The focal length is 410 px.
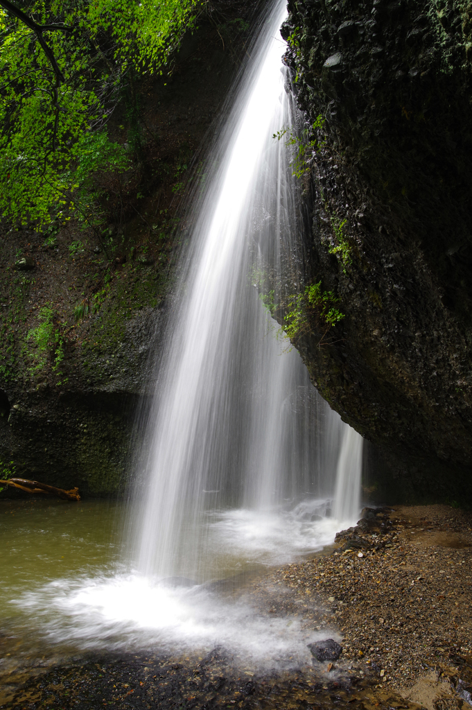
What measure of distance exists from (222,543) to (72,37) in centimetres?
1185

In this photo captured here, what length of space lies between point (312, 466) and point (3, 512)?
619cm

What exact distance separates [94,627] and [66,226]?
30.3 ft

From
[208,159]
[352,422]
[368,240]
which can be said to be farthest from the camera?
[208,159]

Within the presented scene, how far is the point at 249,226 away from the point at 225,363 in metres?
2.57

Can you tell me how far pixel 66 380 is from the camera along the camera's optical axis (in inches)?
344

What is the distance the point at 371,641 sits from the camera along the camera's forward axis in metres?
3.40

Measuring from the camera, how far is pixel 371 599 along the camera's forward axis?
3.97 meters

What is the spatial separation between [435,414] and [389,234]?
2.32 meters

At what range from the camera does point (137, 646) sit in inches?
147

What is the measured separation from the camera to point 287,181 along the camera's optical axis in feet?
18.6

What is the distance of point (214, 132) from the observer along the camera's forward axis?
9.86m

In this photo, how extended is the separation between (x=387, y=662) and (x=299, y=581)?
1494mm

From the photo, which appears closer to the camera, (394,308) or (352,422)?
(394,308)

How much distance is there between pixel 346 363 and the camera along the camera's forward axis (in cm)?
566

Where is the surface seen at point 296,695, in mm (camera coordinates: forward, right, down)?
(2924, 426, 2404)

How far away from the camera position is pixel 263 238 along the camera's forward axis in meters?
6.40

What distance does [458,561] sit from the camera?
4.47m

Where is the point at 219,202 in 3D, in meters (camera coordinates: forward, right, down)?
(7.70, -0.31, -2.83)

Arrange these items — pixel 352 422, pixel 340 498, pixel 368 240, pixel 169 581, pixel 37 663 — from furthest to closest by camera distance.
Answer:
pixel 340 498 > pixel 352 422 > pixel 169 581 > pixel 368 240 > pixel 37 663

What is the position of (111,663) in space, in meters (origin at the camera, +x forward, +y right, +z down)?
(3.46, -1.04, 2.58)

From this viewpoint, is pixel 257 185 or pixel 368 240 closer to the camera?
pixel 368 240

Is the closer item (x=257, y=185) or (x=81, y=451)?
(x=257, y=185)
